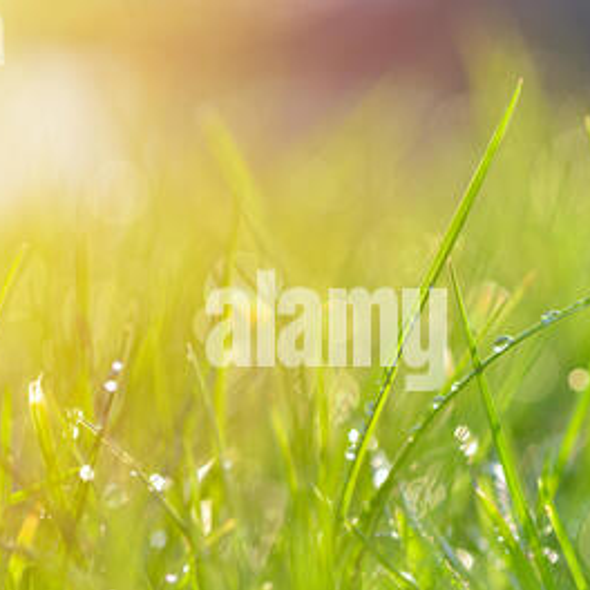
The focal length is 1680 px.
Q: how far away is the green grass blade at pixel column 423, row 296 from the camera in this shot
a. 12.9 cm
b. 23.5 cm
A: b
